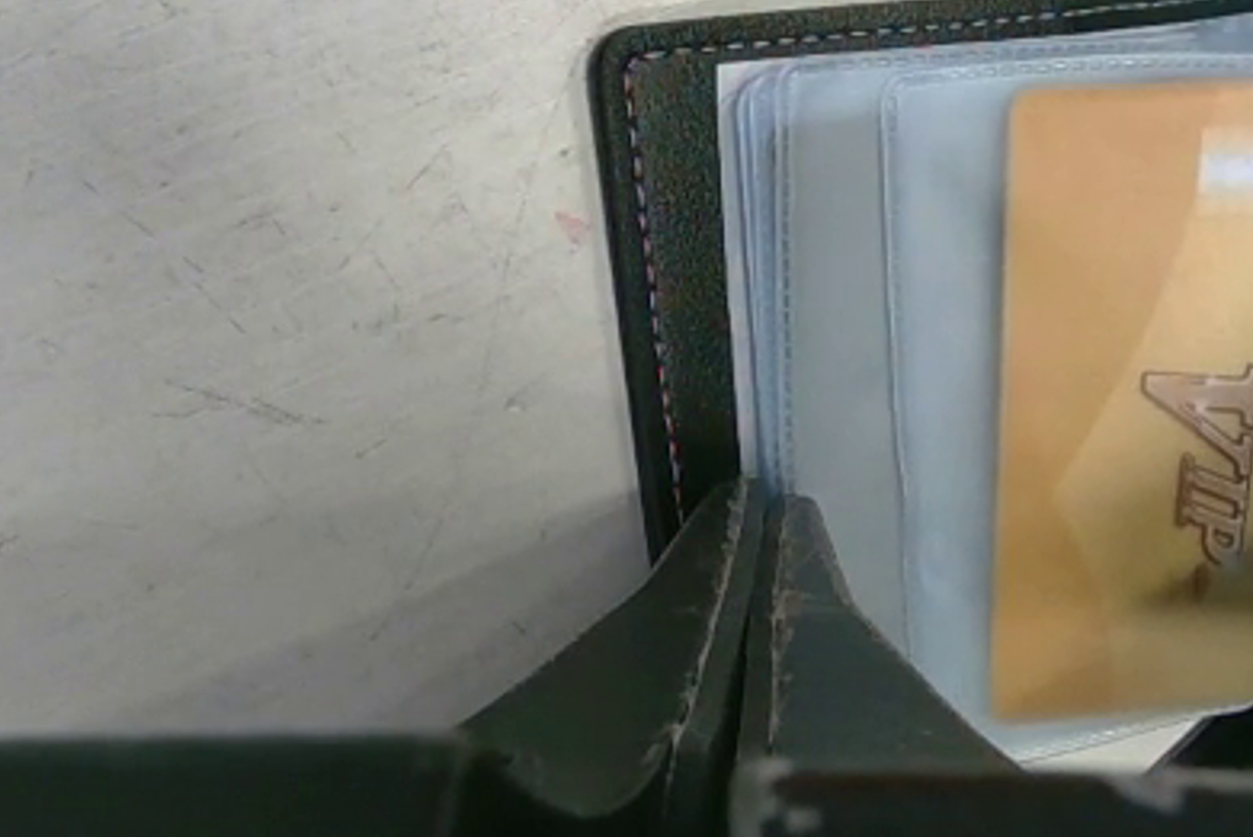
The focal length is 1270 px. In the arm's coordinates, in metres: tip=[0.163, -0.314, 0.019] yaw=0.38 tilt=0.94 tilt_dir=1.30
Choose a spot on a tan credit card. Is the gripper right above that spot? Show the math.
Tan credit card: pixel (1219, 245)
Spot straight below the gripper: (731, 507)
Offset right in the picture ~ 0.047 m
Offset up in the picture ~ 0.032 m
Picture right, in the arm's axes = (cos(yaw), sin(yaw)) = (cos(0.38), sin(0.38)) = (0.929, 0.371)
Picture up, in the arm's axes = (-sin(yaw), cos(yaw)) = (-0.371, 0.929)
Move = offset right * picture right + offset up * picture up = 0.047 * (0.929, 0.371) + 0.032 * (-0.371, 0.929) = (0.032, 0.047) m
Goal = tip + move = (0.163, -0.314) + (0.032, 0.047) = (0.195, -0.267) m
Length of the move = sqrt(0.032**2 + 0.047**2) = 0.057 m
Lined up (within 0.02 m)? 0.057 >= 0.02, so no
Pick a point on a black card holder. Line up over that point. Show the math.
Black card holder: pixel (658, 68)
Spot straight below the gripper: (731, 507)
Offset right in the picture ~ -0.013 m
Offset up in the picture ~ 0.051 m
Picture right, in the arm's axes = (cos(yaw), sin(yaw)) = (cos(0.38), sin(0.38)) = (0.929, 0.371)
Picture up, in the arm's axes = (-sin(yaw), cos(yaw)) = (-0.371, 0.929)
Move = offset right * picture right + offset up * picture up = -0.013 * (0.929, 0.371) + 0.051 * (-0.371, 0.929) = (-0.031, 0.043) m
Goal = tip + move = (0.163, -0.314) + (-0.031, 0.043) = (0.132, -0.271) m
Length of the move = sqrt((-0.031)**2 + 0.043**2) = 0.053 m
Already lined up (within 0.02 m)? 0.053 >= 0.02, so no
